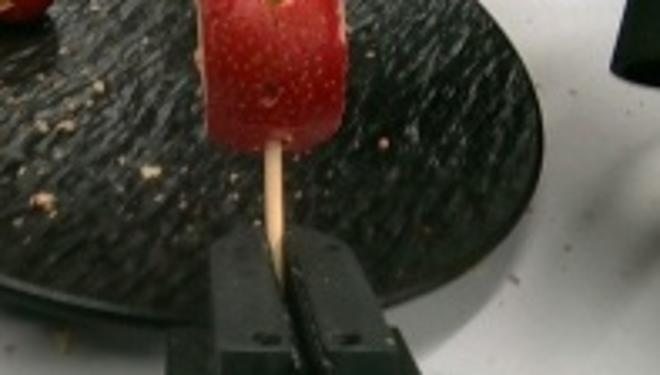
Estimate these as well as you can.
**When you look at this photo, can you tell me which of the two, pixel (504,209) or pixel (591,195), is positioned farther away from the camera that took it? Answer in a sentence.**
Of pixel (504,209) and pixel (591,195), the one sitting further away is pixel (591,195).

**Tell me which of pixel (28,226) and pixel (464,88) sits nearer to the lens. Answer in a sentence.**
Comparing pixel (28,226) with pixel (464,88), the nearer to the camera is pixel (28,226).

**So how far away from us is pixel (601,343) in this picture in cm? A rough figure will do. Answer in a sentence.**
From the lens, pixel (601,343) is about 19 cm away.

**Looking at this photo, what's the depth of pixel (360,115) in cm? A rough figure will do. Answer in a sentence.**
Looking through the camera, pixel (360,115) is about 21 cm away.

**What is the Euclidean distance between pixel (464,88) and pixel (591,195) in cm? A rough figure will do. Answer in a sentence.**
The direct distance between pixel (464,88) and pixel (591,195) works out to 5 cm.

